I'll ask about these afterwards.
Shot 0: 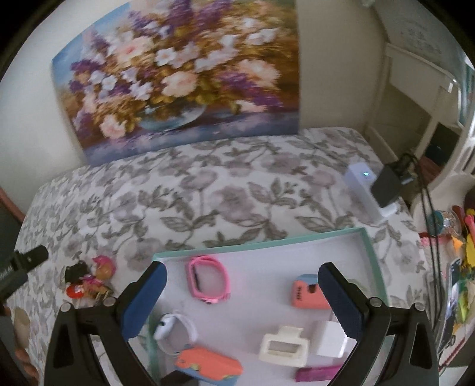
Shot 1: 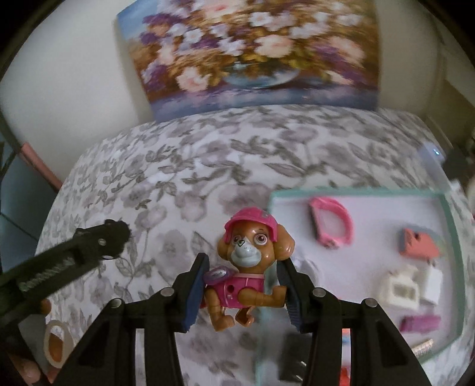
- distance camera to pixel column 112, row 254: 115 mm
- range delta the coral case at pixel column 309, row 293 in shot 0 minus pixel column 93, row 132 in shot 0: -151 mm
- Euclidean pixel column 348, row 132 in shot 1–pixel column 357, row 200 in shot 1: 165 mm
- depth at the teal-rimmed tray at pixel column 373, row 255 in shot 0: 192 mm
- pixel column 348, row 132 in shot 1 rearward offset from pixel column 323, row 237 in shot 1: 98 mm
